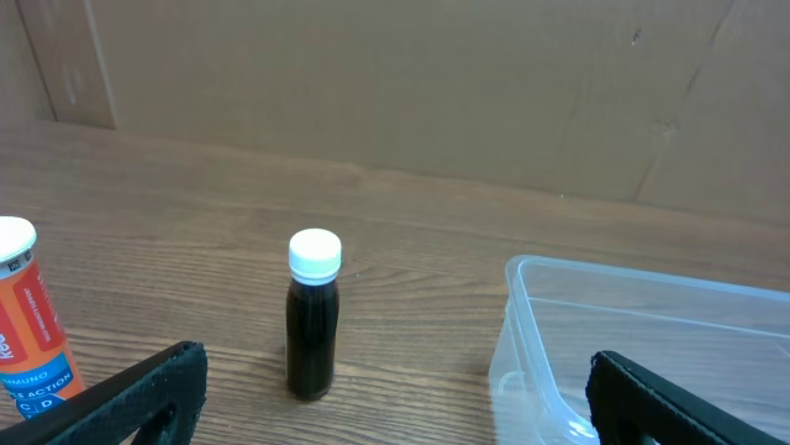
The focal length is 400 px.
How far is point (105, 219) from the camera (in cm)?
40.8
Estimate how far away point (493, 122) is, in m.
0.576
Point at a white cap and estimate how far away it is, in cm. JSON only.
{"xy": [314, 247], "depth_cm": 22.6}
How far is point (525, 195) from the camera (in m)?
0.600
